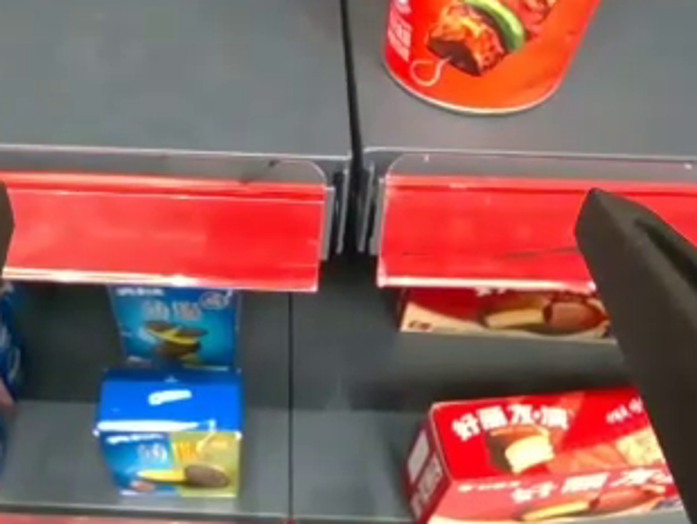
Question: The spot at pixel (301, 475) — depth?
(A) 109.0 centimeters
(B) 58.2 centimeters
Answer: B

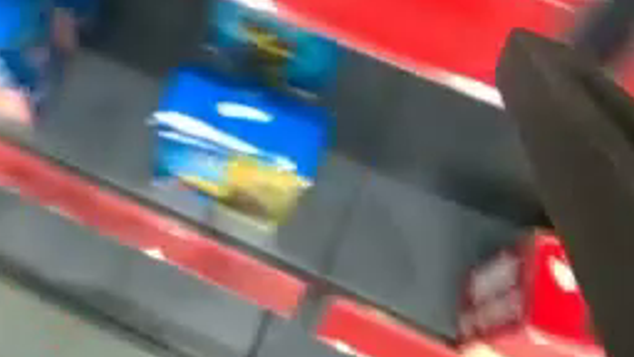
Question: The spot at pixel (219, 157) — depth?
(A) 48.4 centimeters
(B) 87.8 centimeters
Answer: A

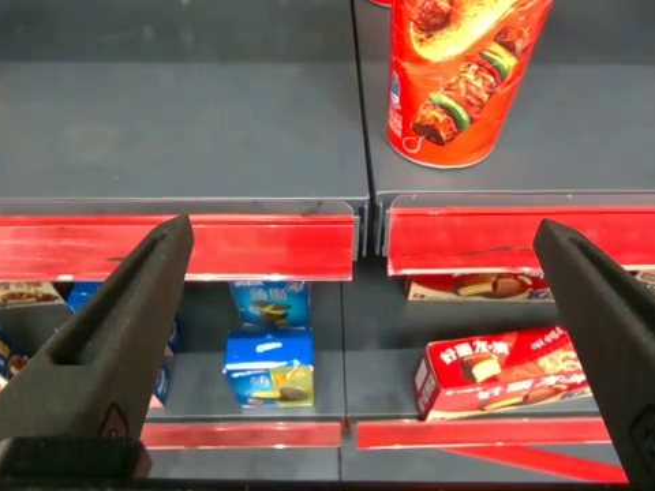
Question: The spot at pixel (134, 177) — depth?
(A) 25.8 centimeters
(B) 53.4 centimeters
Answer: A

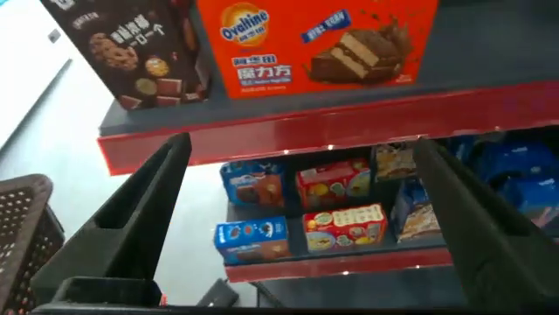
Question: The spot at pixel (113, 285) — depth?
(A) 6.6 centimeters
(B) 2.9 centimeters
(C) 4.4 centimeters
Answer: A

